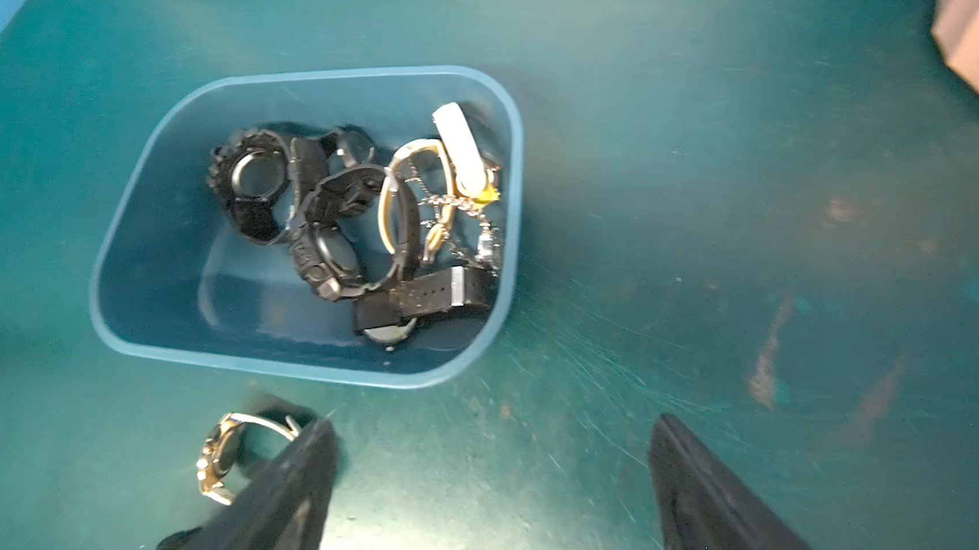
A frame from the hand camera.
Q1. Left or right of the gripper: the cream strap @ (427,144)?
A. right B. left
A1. B. left

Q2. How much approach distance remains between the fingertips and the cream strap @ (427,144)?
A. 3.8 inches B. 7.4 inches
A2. B. 7.4 inches

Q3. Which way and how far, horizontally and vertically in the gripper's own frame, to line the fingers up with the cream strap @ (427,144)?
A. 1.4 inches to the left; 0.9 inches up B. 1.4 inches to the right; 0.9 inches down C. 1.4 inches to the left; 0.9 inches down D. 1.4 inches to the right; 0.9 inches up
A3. A. 1.4 inches to the left; 0.9 inches up

